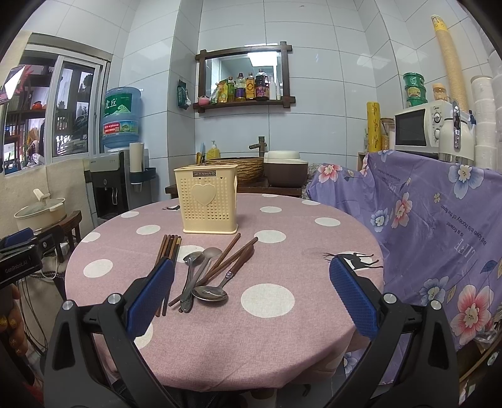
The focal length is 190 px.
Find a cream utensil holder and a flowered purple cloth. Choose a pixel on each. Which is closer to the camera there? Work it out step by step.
Cream utensil holder: at (206, 189), depth ≈ 42.2 cm
Flowered purple cloth: at (408, 189), depth ≈ 62.9 cm
Comparison: 42.2 < 62.9
Answer: cream utensil holder
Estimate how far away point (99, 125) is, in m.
0.962
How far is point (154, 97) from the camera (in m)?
1.024
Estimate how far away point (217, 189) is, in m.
0.421
